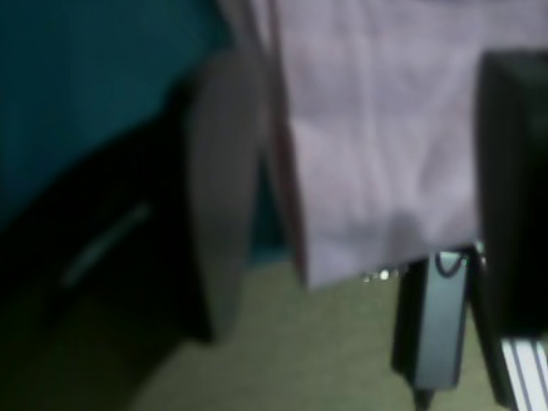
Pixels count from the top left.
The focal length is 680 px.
depth of the surface at (374, 139)
A) 15.9 inches
B) 2.1 inches
C) 4.2 inches
D) 8.2 inches
Answer:
D
Need depth of the surface at (305, 358) from the camera.
A) 39.7 inches
B) 71.9 inches
Answer:
A
Check which of the surface at (93, 15) and the surface at (301, 375) is farther from the camera.
A) the surface at (93, 15)
B) the surface at (301, 375)
Answer:
B
